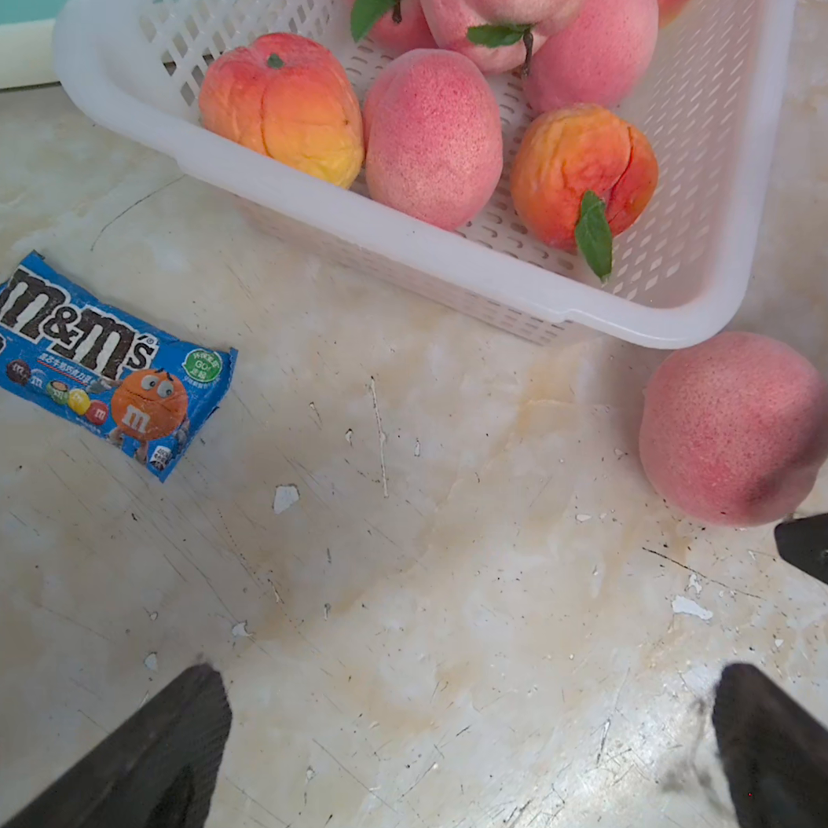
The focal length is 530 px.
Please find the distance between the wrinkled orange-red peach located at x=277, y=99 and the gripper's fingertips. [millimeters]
Approx. 214 millimeters.
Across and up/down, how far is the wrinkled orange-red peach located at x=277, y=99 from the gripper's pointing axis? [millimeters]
Left 74 millimeters, up 94 millimeters.
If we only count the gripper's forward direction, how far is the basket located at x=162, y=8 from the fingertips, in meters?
Approx. 0.190 meters.
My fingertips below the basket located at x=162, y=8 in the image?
Yes.
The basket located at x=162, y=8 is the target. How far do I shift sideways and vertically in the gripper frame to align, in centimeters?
Left 11.9 centimeters, up 12.4 centimeters.
